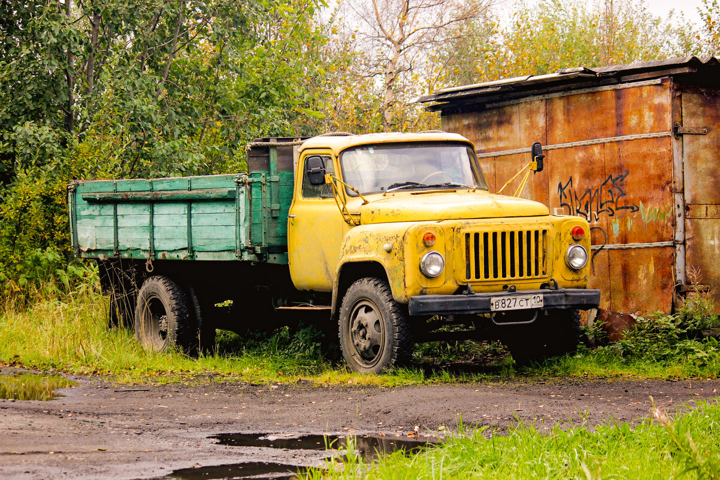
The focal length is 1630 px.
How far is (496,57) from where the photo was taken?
47062 millimetres

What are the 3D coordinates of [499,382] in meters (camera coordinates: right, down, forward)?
(1.23, 1.26, 14.46)

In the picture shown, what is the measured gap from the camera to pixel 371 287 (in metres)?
14.6

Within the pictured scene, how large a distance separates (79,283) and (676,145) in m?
8.92

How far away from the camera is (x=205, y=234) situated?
18.1 meters

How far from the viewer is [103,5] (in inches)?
1051

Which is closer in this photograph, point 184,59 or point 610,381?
point 610,381

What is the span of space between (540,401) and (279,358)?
5.94 meters

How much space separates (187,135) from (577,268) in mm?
15841

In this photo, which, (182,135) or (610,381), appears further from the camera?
(182,135)

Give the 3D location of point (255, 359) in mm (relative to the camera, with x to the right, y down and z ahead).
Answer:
(-1137, 1296, 17734)

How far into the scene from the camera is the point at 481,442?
8914 millimetres

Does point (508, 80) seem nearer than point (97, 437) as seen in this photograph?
No

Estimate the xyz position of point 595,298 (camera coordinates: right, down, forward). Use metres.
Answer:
(2.11, 0.52, 14.62)

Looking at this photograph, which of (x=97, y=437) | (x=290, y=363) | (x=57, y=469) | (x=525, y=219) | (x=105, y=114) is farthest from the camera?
(x=105, y=114)

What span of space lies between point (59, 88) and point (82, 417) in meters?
16.5

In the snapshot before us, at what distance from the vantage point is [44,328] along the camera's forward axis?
766 inches

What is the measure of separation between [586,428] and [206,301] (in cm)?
1036

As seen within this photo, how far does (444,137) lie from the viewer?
16.8 m

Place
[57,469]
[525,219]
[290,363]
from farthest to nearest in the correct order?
[290,363] > [525,219] > [57,469]

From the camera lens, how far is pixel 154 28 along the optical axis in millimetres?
28875

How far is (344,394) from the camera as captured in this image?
1354cm

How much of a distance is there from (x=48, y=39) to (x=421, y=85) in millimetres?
22325
